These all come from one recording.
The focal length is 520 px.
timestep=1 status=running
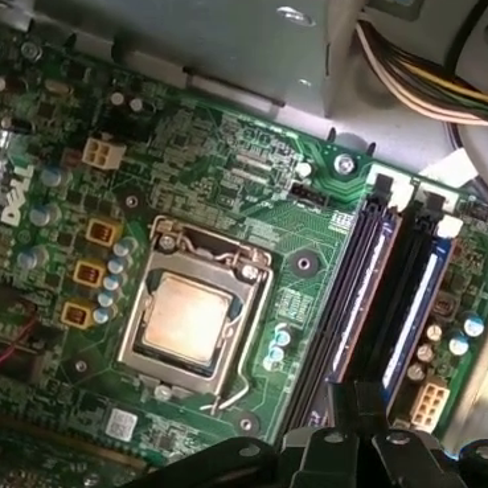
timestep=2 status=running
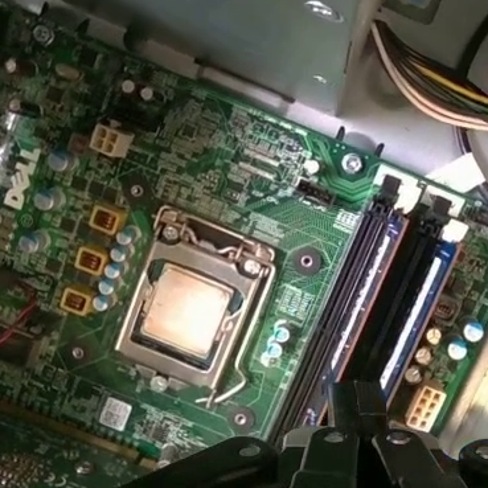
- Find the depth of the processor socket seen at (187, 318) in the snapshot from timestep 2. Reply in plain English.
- Somewhere near 0.214 m.
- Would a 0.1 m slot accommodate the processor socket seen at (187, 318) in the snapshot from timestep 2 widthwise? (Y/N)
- Y.
